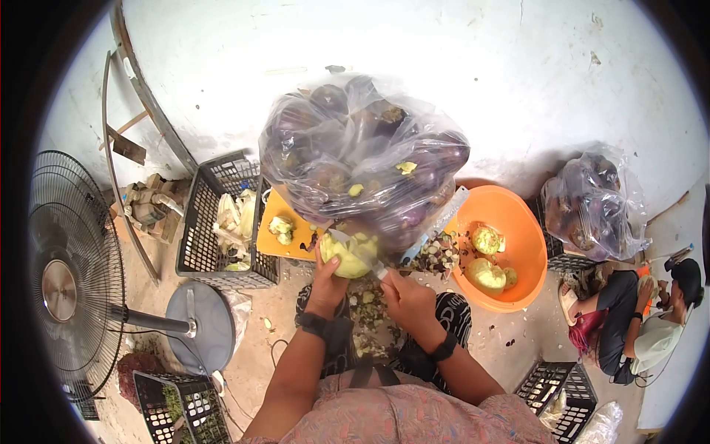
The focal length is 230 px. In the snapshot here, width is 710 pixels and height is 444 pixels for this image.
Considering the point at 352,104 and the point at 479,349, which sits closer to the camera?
the point at 352,104

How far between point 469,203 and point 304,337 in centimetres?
86.6

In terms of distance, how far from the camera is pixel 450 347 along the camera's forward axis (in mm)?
329

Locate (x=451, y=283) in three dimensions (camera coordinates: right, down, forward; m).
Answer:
(0.318, 0.201, 0.904)

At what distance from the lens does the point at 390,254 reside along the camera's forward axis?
2.019 ft

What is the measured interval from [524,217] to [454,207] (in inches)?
16.99

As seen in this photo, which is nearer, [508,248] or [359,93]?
[359,93]

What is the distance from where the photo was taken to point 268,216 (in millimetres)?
621

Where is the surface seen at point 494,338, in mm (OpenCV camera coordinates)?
(507, 442, 803)

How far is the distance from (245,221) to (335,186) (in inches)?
24.61

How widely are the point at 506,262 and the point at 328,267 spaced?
88.2cm

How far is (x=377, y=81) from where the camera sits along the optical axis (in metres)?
0.401

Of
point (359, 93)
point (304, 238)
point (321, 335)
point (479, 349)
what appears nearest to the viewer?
point (321, 335)

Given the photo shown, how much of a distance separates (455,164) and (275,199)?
52.0cm

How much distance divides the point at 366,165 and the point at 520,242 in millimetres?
828

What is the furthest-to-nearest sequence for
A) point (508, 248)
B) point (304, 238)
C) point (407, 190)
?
point (508, 248) → point (304, 238) → point (407, 190)

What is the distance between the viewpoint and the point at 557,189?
0.644 m

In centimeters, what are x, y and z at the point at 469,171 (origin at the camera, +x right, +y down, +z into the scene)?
(42.8, -28.7, 94.3)

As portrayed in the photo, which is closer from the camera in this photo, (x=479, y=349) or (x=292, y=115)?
(x=292, y=115)

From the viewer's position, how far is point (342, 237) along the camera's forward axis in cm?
37.7

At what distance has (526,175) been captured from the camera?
89.3 centimetres

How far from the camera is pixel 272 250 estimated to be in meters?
0.593

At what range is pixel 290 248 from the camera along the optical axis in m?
0.598
